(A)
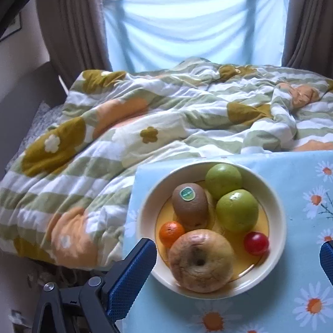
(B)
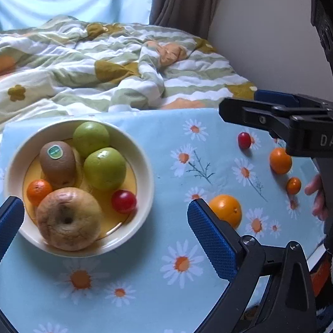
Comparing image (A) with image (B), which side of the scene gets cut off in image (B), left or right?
left

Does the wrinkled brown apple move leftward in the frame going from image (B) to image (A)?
no

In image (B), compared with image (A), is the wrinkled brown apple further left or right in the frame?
left

